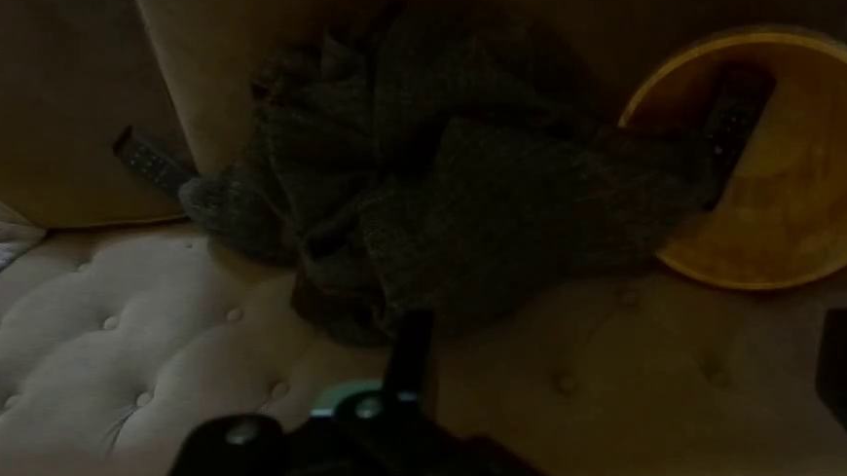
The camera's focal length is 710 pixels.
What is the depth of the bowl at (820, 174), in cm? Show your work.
Actual span ≈ 26.2 cm
Edge pixels: (737, 29), (806, 282)
Apparent span = √((806 − 737)² + (282 − 29)²) = 262 px
Depth = focal length × actual span / apparent span = 710 × 26.2 / 262 = 71.0 cm
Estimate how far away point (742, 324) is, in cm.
70.6
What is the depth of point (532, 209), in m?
0.678
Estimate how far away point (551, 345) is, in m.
0.715
